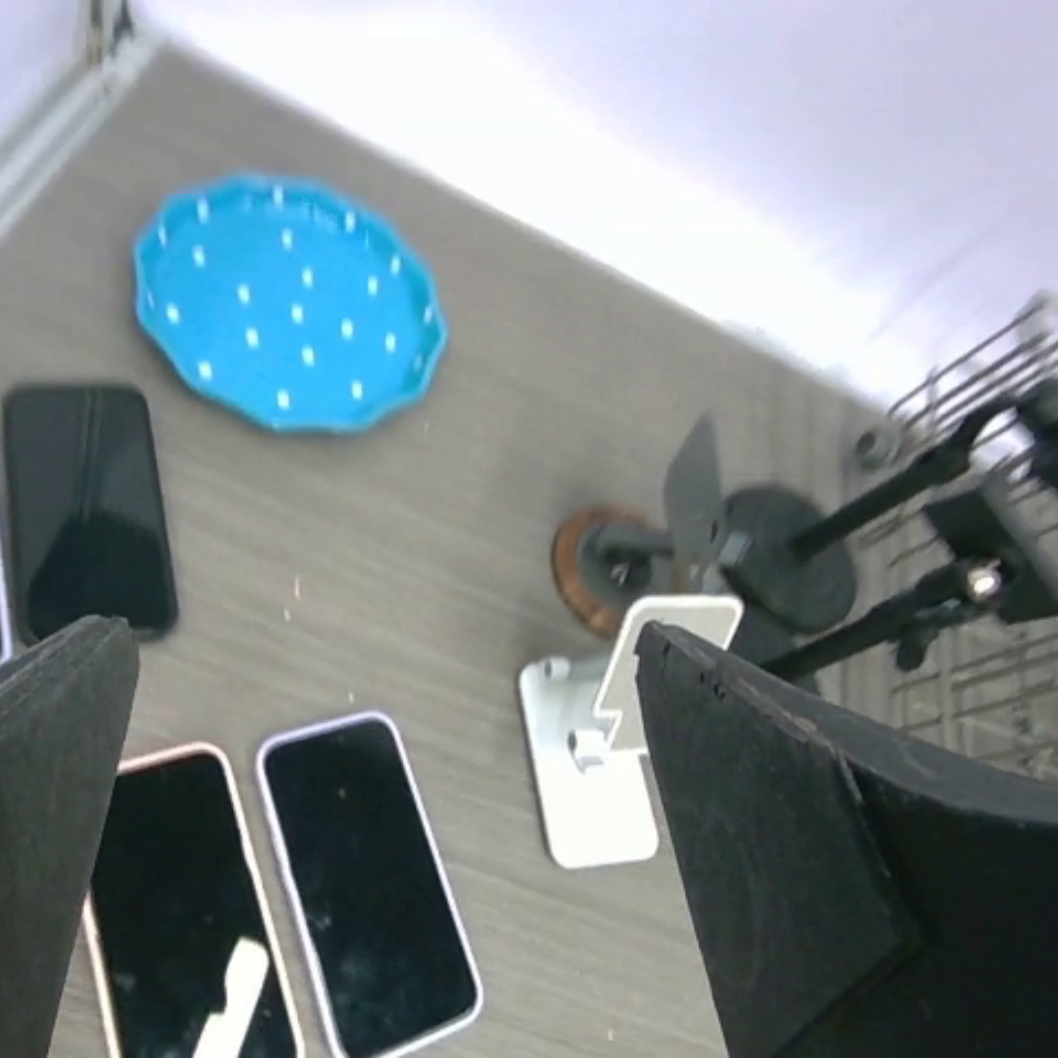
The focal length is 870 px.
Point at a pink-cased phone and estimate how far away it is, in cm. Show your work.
Position in the image: (173, 904)
Endpoints: (97, 943), (259, 899)
Apparent size = sqrt((259 - 97)^2 + (943 - 899)^2) = 168 px
True size: about 7.0 cm
Distance from the camera = focal length * true size / apparent size = 870 * 7.0 / 168 = 36.2 cm
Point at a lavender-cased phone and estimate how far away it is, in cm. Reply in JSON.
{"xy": [366, 876], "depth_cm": 41.1}
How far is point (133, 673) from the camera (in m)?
0.149
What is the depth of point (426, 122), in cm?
67.3
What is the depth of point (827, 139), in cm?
59.8
